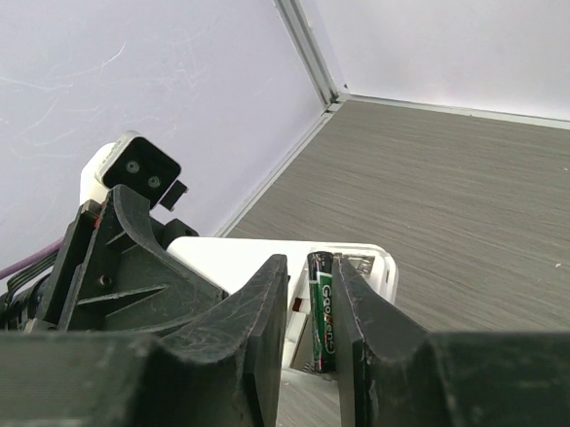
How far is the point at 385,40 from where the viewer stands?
27.54 inches

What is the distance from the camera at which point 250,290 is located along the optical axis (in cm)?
11.0

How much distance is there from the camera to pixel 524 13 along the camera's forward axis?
517 mm

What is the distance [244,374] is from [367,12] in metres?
0.725

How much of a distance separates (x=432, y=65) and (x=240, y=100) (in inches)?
13.17

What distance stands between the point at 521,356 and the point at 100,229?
231 mm

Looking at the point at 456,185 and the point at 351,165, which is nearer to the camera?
the point at 456,185

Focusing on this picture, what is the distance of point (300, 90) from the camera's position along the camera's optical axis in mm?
850

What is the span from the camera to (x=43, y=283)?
25.3 centimetres

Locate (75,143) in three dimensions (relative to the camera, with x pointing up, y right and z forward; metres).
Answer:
(0.097, -0.289, 0.608)

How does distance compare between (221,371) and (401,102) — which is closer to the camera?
(221,371)

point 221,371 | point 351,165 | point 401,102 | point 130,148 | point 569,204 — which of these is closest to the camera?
point 221,371

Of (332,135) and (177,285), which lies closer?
(177,285)

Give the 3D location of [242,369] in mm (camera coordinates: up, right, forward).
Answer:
(-24, -7, 66)

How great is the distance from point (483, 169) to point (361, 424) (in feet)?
1.892

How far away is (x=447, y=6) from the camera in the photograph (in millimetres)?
582

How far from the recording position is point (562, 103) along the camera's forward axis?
567 millimetres

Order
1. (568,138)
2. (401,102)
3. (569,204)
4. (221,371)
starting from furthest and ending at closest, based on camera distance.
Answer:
(401,102) → (568,138) → (569,204) → (221,371)

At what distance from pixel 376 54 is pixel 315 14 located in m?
0.135

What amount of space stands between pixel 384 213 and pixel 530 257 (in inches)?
7.99

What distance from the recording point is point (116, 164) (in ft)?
0.907

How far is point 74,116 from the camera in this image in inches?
23.53

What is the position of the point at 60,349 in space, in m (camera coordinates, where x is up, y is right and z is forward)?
(-0.011, -0.018, 0.035)
